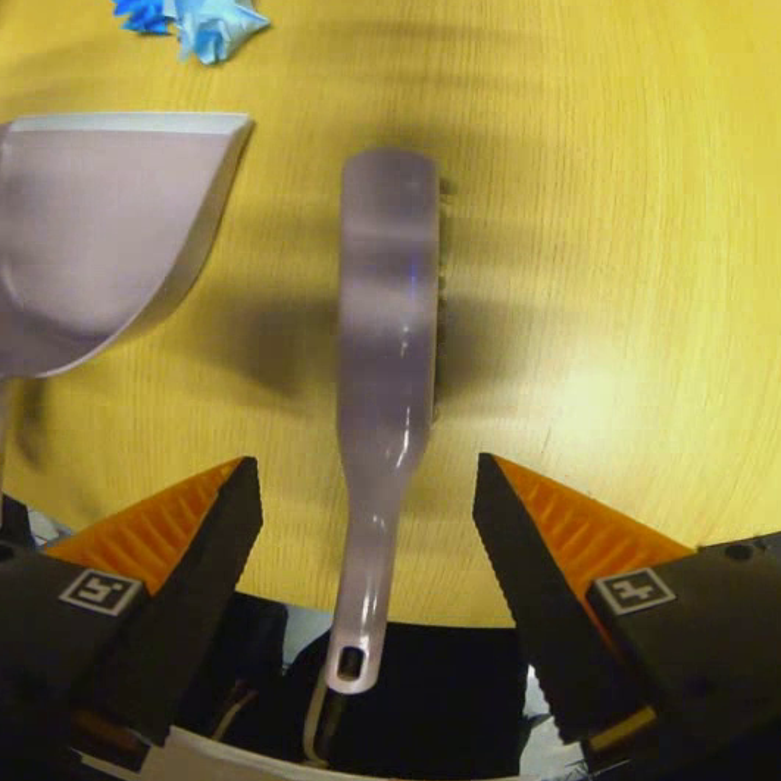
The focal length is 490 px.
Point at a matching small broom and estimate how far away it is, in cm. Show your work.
Pixel: (386, 306)
Endpoints: (337, 420), (430, 424)
Apparent size = sqrt((430 - 337)**2 + (424 - 420)**2) = 93 px
Physical size ~ 3.2 cm
Distance from the camera = focal length * physical size / apparent size = 490 * 3.2 / 93 = 16.9 cm
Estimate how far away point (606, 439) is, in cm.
18.7
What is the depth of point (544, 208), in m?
0.19
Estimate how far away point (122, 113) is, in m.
0.23
